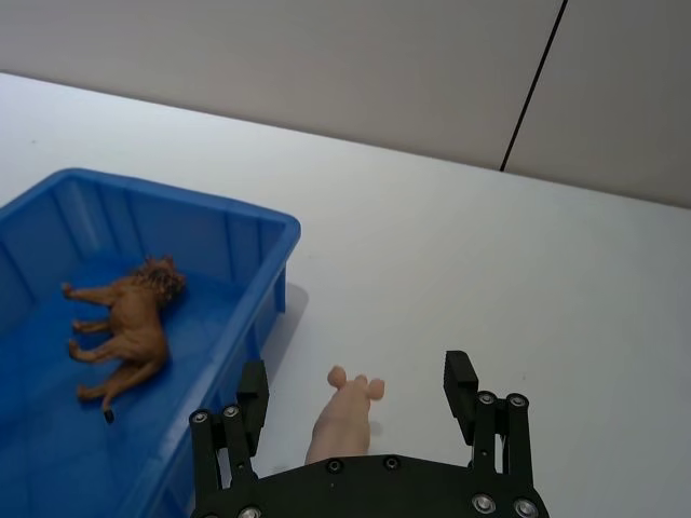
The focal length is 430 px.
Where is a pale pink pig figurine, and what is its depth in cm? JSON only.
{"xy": [341, 426], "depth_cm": 20.5}
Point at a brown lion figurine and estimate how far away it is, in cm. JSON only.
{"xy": [135, 299], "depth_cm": 26.6}
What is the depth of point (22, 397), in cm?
24.6
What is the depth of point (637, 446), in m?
0.264
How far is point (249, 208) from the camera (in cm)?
28.0
